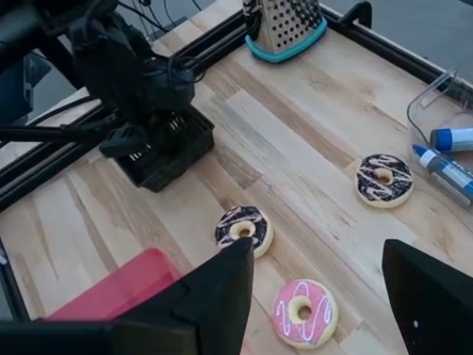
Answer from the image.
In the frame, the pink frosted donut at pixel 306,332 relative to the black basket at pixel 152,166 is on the right.
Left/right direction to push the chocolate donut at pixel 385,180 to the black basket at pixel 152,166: left.
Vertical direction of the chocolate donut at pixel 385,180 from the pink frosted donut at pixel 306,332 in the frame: up
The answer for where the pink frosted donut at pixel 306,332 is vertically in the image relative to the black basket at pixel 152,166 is down.
